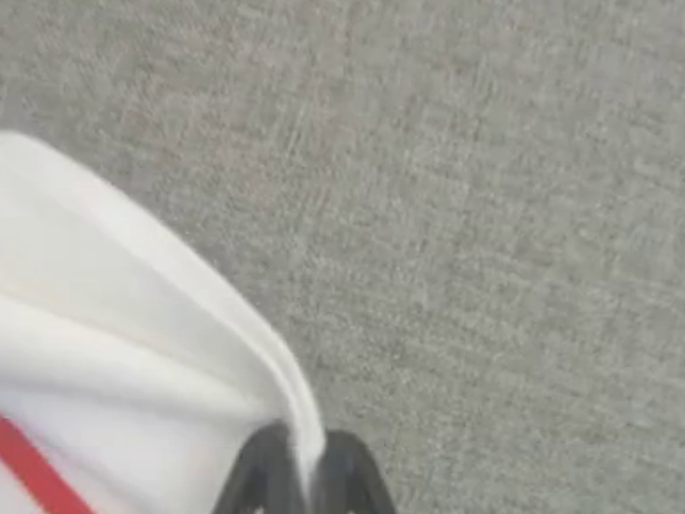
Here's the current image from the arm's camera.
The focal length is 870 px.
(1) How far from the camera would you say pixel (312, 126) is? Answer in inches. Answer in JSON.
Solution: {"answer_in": 5.6}
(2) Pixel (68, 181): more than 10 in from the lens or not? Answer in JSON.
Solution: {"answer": false}
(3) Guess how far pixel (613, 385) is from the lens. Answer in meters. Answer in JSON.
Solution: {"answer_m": 0.132}
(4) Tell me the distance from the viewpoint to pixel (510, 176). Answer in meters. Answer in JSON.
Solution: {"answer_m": 0.143}
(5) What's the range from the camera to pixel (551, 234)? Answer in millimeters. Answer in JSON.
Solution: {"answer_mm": 140}
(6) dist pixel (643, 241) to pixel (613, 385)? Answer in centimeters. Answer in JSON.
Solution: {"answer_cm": 2.4}
